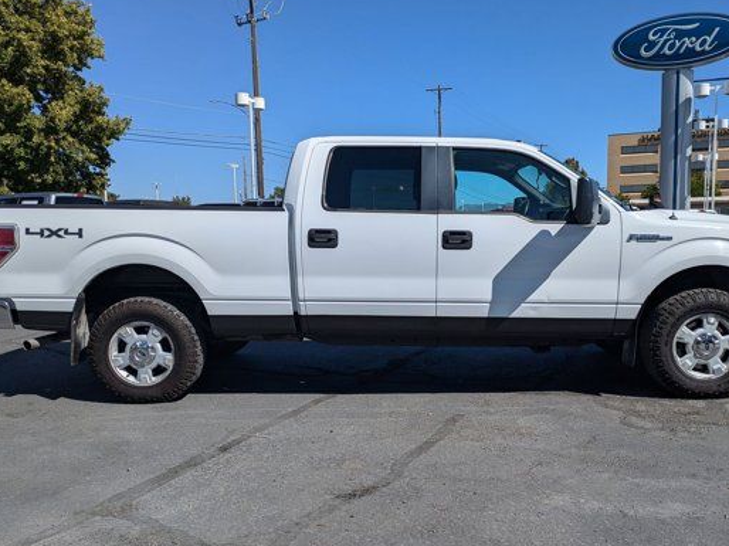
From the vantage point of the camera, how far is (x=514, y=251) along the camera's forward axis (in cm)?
507

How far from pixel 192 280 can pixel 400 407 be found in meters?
1.92

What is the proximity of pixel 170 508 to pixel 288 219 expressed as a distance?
2.42 metres

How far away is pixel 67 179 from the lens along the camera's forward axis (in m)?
23.0

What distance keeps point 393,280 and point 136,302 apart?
6.75 ft

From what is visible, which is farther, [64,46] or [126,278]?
[64,46]

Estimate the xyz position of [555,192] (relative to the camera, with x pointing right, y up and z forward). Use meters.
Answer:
(1.51, 0.64, 5.19)

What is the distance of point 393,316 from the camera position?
17.2 feet

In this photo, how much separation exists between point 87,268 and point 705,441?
15.5ft

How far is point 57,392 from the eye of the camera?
6.03 metres

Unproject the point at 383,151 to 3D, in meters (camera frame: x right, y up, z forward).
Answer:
(0.16, 0.98, 5.36)

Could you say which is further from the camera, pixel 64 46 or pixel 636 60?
pixel 64 46

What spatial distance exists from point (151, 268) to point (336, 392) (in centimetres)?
184

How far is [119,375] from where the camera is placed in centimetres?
542

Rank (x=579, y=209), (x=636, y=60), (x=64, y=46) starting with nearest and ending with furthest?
(x=579, y=209)
(x=636, y=60)
(x=64, y=46)

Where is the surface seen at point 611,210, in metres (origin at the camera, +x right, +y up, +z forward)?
(1.92, 0.48, 5.08)

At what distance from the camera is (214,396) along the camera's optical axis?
5742mm

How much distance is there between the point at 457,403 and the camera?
17.3ft

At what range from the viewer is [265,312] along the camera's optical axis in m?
5.34

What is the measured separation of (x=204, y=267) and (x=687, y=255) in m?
3.73

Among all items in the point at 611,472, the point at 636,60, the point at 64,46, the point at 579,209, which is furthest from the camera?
the point at 64,46

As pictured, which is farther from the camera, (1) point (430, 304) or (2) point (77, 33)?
(2) point (77, 33)

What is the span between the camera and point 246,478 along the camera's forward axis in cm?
391
